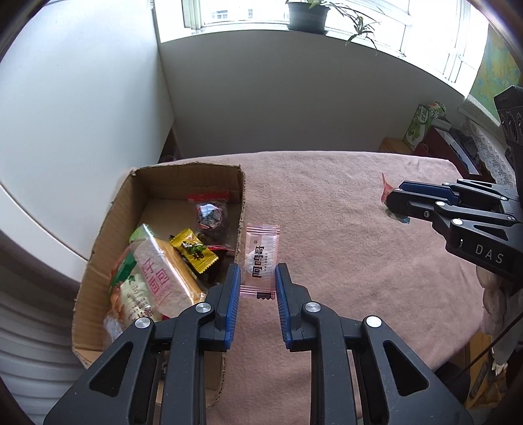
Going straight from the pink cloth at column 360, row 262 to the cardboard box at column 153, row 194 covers 30.3 cm.
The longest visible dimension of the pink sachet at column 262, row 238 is 4.6 cm.
